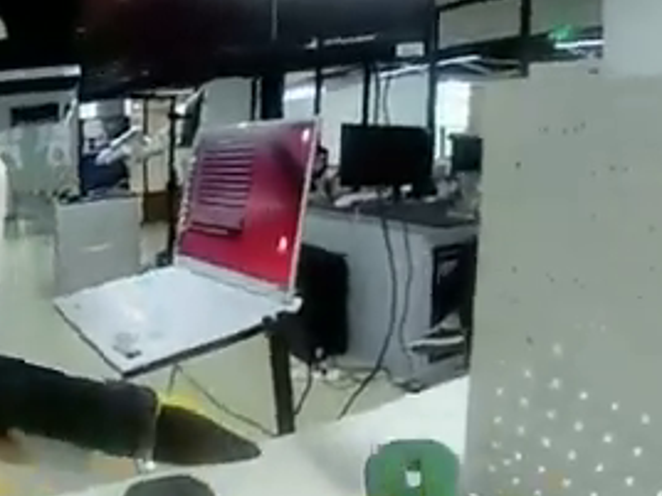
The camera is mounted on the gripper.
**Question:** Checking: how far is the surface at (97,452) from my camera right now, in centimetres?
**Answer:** Approximately 17.9 cm.

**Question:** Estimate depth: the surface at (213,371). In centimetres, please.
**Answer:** It's roughly 245.2 cm from the lens.

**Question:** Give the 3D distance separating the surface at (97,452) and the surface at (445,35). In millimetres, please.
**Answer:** 4945 mm

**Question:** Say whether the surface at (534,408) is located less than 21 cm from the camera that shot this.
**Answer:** No.

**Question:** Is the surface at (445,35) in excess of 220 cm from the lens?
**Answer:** Yes.

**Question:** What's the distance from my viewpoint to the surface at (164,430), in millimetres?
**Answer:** Estimated at 191 mm.

